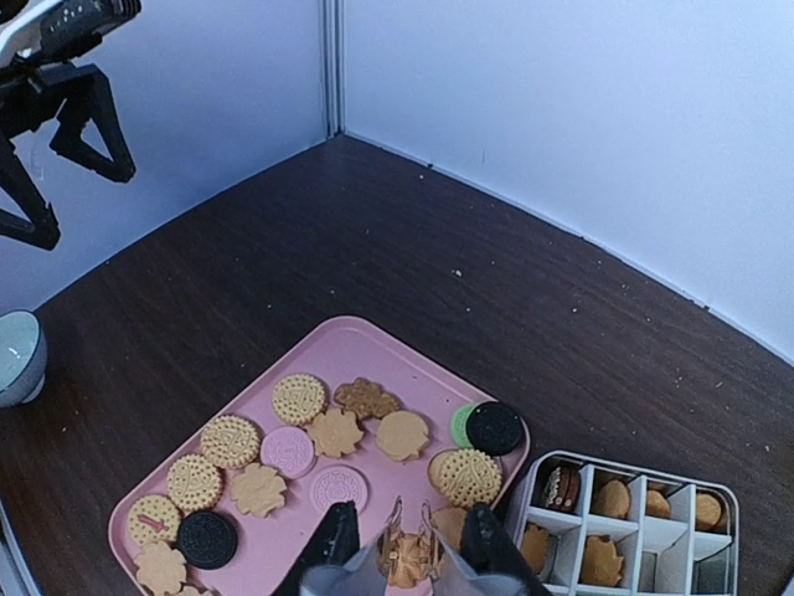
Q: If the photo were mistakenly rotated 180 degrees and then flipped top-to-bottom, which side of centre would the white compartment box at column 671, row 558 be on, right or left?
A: left
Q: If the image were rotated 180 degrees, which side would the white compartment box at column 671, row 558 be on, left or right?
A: left
